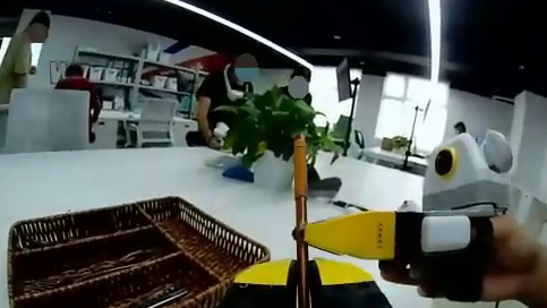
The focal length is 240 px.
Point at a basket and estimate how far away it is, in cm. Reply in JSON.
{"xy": [134, 270], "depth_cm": 21.0}
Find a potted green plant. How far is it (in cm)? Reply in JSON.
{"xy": [270, 118], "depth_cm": 66.4}
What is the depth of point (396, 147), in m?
3.770
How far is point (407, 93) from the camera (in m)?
4.474
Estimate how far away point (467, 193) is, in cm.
14.6
